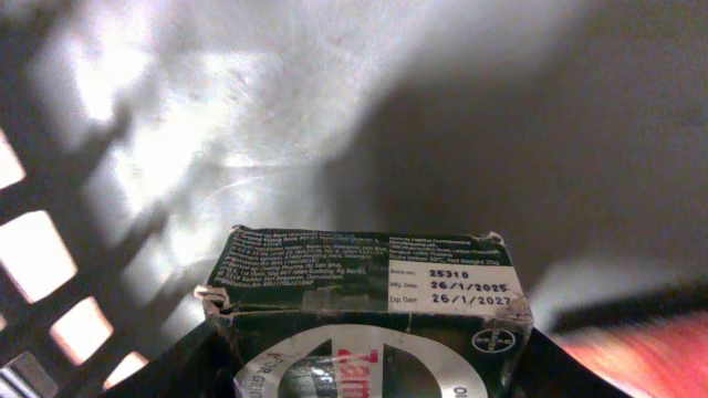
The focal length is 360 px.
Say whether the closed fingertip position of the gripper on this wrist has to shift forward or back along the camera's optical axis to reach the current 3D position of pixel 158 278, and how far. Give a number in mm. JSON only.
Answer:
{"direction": "forward", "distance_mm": 40}

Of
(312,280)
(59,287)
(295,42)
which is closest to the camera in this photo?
(312,280)

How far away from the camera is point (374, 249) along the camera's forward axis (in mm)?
75

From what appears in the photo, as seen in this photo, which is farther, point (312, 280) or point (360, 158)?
point (360, 158)

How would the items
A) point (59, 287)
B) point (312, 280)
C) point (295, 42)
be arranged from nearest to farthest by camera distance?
point (312, 280) → point (295, 42) → point (59, 287)

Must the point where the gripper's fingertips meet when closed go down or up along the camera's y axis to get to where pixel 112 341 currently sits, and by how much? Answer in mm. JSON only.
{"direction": "down", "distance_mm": 18}

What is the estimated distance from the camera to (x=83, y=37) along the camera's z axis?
0.309 ft

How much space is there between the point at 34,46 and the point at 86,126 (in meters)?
0.022

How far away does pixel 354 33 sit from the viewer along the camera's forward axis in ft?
0.286

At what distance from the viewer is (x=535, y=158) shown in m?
0.097

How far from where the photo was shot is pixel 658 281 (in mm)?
112

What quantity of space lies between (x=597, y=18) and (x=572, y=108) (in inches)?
0.81

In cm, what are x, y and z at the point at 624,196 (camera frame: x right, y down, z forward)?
(7.5, -0.1, 10.0)

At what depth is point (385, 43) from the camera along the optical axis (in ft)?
0.287

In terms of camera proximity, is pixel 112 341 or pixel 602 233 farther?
pixel 112 341

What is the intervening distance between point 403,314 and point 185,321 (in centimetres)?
11.8

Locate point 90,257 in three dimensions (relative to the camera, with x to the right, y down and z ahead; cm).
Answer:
(-9.0, 1.9, 12.0)

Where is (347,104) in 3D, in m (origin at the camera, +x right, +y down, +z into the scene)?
(-0.002, -0.025, 0.096)

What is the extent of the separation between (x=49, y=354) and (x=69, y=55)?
3.51 inches

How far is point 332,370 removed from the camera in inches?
2.70

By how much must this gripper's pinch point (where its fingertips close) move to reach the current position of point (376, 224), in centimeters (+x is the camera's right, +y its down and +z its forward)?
(0.7, -2.6, 1.9)

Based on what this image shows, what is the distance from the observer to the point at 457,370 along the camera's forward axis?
0.221ft

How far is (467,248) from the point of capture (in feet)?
0.245

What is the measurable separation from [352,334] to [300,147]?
58 millimetres

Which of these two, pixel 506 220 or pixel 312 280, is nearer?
pixel 312 280

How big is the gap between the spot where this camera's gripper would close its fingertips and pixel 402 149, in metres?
0.050

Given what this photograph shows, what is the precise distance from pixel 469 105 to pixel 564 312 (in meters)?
0.081
